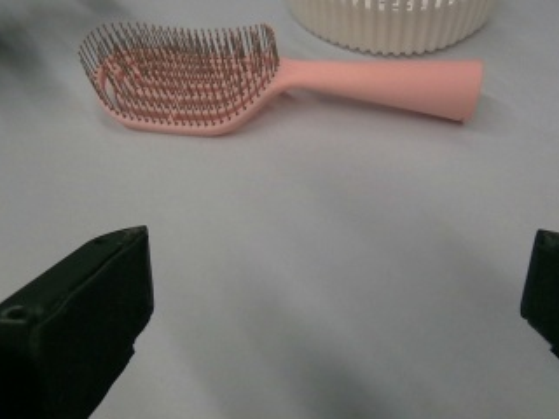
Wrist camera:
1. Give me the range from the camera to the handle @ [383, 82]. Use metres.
0.192 m
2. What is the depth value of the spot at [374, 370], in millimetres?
136 mm
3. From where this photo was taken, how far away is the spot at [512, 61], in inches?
8.6 in
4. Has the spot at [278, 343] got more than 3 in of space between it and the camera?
Yes
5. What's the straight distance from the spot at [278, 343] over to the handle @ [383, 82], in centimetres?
13.6 cm
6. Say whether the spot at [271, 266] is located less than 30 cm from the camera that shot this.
Yes
